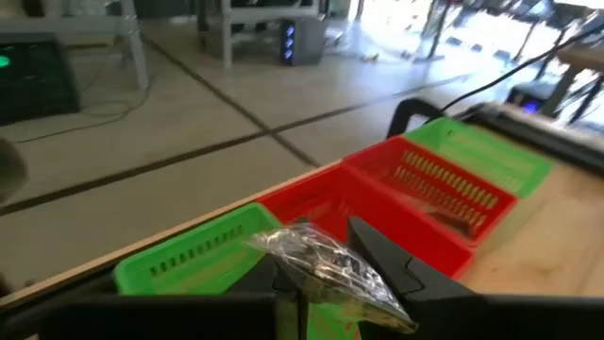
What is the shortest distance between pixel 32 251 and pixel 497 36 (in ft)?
14.350

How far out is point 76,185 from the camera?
156.6 cm

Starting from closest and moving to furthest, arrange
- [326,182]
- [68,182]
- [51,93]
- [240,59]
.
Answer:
[326,182]
[68,182]
[51,93]
[240,59]

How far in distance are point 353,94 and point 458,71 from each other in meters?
1.471

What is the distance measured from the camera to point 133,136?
1.994 m

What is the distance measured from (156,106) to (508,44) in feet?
12.094

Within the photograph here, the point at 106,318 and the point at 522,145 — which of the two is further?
the point at 522,145

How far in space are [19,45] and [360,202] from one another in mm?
2515

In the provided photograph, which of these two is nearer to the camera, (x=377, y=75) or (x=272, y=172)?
(x=272, y=172)

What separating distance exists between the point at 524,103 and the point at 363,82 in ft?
5.478

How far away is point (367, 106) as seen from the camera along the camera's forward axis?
2.822m

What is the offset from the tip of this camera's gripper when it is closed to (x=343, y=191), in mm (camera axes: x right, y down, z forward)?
(32, 0, 218)

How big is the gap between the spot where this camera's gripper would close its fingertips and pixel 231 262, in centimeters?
17.6

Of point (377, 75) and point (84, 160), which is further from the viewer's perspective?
point (377, 75)

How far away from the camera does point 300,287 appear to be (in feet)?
0.200

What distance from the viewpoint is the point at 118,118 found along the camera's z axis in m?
2.170

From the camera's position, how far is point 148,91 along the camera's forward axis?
2.590 meters

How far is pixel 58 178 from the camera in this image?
159.5 cm

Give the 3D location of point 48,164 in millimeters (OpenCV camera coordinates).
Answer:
(-1414, -45, 1674)

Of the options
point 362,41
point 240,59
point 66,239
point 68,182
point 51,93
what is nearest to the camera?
point 66,239

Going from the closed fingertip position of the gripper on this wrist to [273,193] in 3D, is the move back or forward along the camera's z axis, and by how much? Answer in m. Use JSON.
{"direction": "forward", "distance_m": 0.161}

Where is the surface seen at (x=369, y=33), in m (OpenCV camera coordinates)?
(0.974, -2.072, 4.524)

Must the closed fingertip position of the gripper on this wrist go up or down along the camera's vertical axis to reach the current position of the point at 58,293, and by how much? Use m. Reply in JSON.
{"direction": "down", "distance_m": 0.069}

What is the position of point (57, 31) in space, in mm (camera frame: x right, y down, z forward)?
(-1711, -980, 2098)

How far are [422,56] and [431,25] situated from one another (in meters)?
0.382

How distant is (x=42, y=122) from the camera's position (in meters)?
2.029

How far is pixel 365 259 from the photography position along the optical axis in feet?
0.252
